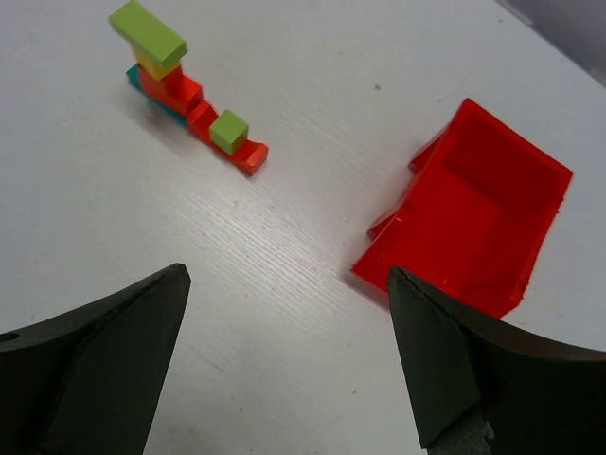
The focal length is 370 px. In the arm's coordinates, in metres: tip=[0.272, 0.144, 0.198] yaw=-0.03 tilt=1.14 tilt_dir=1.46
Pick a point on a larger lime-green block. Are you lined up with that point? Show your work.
Larger lime-green block: pixel (135, 24)
Where the gripper would land, going straight down: (260, 302)
Gap right in the picture ≈ -0.101 m
Gap up in the picture ≈ 0.185 m
Picture right, in the arm's axes = (cos(yaw), sin(yaw)) = (cos(-0.03), sin(-0.03)) = (1.000, -0.030)
Picture up, in the arm's axes = (-sin(yaw), cos(yaw)) = (0.030, 1.000)
Move = gap right × picture right + gap up × picture up = -0.101 × (1.000, -0.030) + 0.185 × (0.030, 1.000) = (-0.095, 0.188) m
New position = tip + move = (0.272, 0.144) + (-0.095, 0.188) = (0.177, 0.332) m
Distance to move = √((-0.095)² + 0.188²) = 0.211 m
Lined up (within 0.02 m)? 0.211 ≥ 0.02, so no
